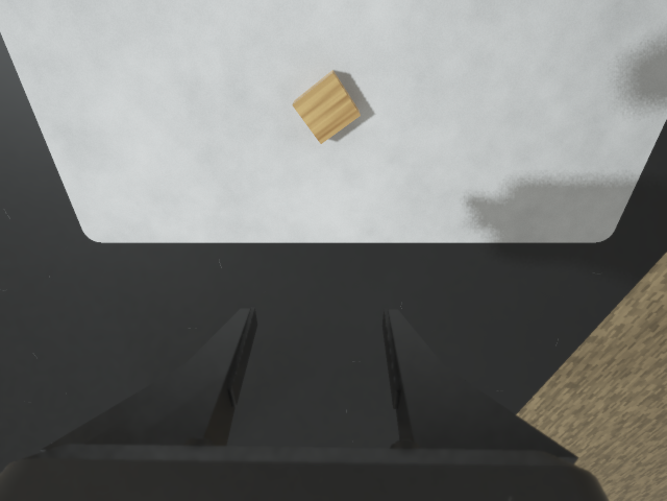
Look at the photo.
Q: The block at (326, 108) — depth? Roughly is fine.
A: 23 centimeters.
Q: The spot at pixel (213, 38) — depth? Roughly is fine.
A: 22 centimeters.
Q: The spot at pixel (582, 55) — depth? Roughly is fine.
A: 23 centimeters.
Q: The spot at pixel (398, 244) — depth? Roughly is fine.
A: 31 centimeters.
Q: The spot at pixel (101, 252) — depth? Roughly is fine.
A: 31 centimeters.
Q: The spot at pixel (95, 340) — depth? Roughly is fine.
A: 36 centimeters.
